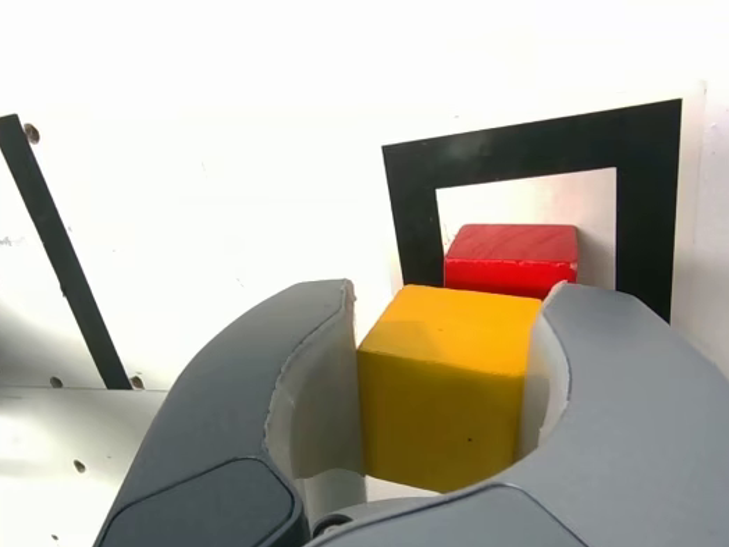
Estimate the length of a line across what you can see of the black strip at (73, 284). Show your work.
Physical size: about 14.8 cm
Edges: (2, 117), (118, 388)
Size in the image = sqrt((118 - 2)^2 + (388 - 117)^2) = 295 px
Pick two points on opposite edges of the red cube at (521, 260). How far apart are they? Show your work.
Physical size: about 3.9 cm
Edges: (446, 258), (577, 263)
Size in the image = sqrt((577 - 446)^2 + (263 - 258)^2) = 131 px
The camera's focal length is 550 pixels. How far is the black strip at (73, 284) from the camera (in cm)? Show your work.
Depth = focal length * physical size / size in the image = 550 * 14.8 / 295 = 27.6 cm
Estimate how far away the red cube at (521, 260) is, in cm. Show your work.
Depth = focal length * physical size / size in the image = 550 * 3.9 / 131 = 16.4 cm
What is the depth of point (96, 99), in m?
0.23
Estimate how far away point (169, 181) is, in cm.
23.9
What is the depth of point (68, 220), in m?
0.27
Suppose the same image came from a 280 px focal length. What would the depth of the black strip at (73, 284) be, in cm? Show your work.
Depth = focal length * physical size / size in the image = 280 * 14.8 / 295 = 14.0 cm
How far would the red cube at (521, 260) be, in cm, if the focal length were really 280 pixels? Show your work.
Depth = focal length * physical size / size in the image = 280 * 3.9 / 131 = 8.3 cm
